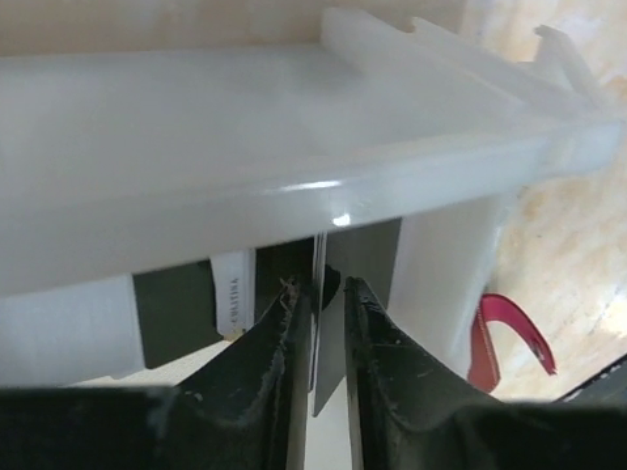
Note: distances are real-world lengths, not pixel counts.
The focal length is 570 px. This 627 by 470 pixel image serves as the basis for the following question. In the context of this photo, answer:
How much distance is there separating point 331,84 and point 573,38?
12.1 centimetres

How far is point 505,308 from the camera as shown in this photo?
0.855ft

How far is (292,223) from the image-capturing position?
0.076 m

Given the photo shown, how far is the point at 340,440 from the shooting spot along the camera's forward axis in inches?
9.23

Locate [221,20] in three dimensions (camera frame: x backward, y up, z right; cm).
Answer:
(-13.5, 5.2, -2.2)

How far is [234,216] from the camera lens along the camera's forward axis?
0.072 metres

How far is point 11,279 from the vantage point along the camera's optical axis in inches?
2.45

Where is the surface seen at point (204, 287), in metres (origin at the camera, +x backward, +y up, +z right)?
(-0.156, -0.014, -0.030)

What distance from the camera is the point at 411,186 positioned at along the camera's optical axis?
8.4cm

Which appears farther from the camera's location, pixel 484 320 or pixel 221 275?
pixel 484 320

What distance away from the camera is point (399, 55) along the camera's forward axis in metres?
0.123

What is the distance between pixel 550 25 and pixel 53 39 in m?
0.154

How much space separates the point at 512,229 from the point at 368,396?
18.5 centimetres

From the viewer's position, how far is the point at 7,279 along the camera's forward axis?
6.2cm

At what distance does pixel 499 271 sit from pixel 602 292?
0.367 ft

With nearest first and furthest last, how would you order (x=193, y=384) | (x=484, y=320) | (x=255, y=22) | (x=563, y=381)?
(x=193, y=384) < (x=255, y=22) < (x=484, y=320) < (x=563, y=381)

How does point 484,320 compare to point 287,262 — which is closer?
point 287,262

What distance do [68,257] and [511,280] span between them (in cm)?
24.3

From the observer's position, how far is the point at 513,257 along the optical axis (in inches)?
10.26

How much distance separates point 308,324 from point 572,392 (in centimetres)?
35.1

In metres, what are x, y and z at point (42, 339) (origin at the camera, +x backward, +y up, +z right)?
(-0.140, -0.026, -0.066)

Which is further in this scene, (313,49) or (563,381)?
(563,381)

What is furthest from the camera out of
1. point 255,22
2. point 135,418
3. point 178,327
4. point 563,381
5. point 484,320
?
point 563,381
